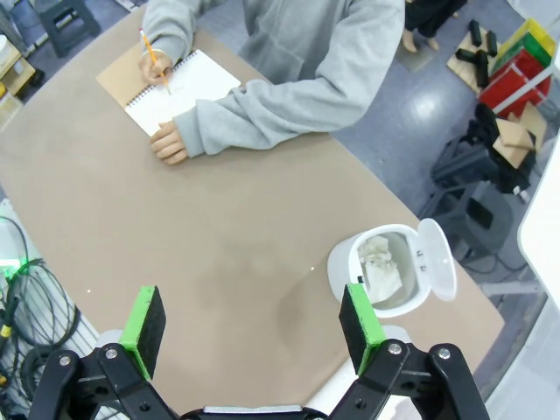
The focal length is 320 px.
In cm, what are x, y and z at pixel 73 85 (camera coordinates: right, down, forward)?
(-48.1, -30.9, 58.5)

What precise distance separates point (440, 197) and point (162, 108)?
1.364 meters

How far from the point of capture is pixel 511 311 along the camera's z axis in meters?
1.534

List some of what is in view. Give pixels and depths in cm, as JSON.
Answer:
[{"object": "open white bin", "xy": [342, 262], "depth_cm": 46.9}]

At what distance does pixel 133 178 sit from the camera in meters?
0.563

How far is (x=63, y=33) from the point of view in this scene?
1.519 m

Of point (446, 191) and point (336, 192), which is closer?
point (336, 192)

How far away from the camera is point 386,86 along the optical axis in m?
1.720

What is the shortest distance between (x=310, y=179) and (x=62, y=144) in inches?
20.93

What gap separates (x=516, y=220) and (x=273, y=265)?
191.2 centimetres

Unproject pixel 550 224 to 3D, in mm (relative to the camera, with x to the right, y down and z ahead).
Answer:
(733, 17, 640)

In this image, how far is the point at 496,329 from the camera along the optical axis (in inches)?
22.69

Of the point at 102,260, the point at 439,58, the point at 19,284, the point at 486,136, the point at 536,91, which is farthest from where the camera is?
the point at 439,58

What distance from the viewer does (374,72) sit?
49.8cm

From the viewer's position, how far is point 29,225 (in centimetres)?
52.0

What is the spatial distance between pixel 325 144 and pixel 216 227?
264 millimetres

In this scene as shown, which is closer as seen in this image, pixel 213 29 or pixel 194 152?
pixel 194 152

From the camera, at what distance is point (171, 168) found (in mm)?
573
